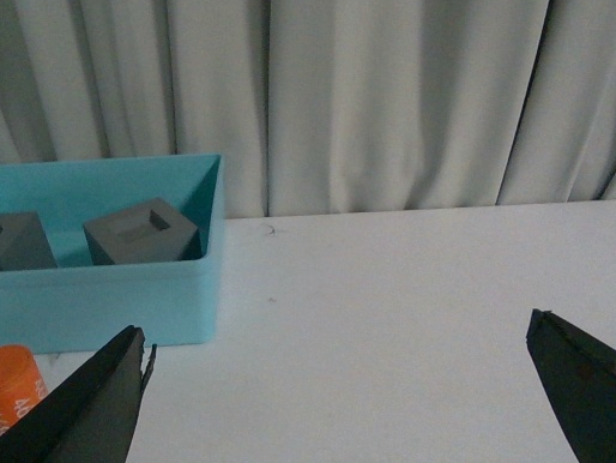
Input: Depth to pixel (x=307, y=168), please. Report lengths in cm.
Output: It's roughly 61.5 cm from the lens.
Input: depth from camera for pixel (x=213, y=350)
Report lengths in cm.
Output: I'd say 45.0 cm.
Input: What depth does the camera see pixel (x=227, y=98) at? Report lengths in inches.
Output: About 22.1 in.
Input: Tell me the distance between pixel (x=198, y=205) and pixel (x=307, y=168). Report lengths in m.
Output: Estimated: 0.149 m.
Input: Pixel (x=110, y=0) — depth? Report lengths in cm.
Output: Its depth is about 47.9 cm.
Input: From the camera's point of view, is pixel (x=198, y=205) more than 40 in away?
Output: No.
